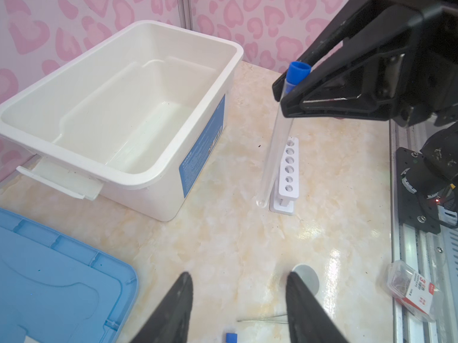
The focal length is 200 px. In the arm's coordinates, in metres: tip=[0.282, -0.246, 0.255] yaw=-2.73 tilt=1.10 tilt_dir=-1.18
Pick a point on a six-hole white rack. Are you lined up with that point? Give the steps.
Six-hole white rack: pixel (288, 170)
Where the gripper would land, going straight down: (225, 313)
Gap right in the image ≈ 0.117 m
Gap up in the image ≈ 0.216 m
Image right, in the arm's axes = (cos(yaw), sin(yaw)) = (cos(-2.73), sin(-2.73)) = (-0.916, -0.400)
Image up, in the arm's axes = (-sin(yaw), cos(yaw)) = (0.400, -0.916)
Move = gap right * image right + gap up * image up = 0.117 * (-0.916, -0.400) + 0.216 * (0.400, -0.916) = (-0.021, -0.245) m
Target = tip + move = (0.282, -0.246) + (-0.021, -0.245) = (0.261, -0.491) m
Length of the move = sqrt((-0.021)^2 + (-0.245)^2) = 0.246 m
Lined up (within 0.02 m)? 0.246 >= 0.02, so no
